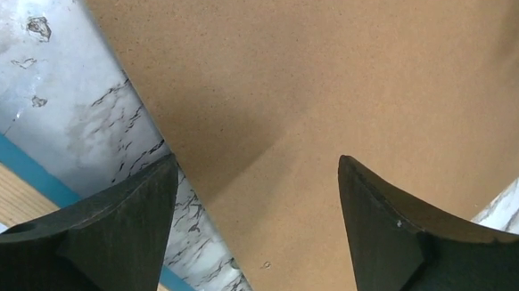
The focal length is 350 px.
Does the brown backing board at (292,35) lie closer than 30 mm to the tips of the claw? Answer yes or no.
No.
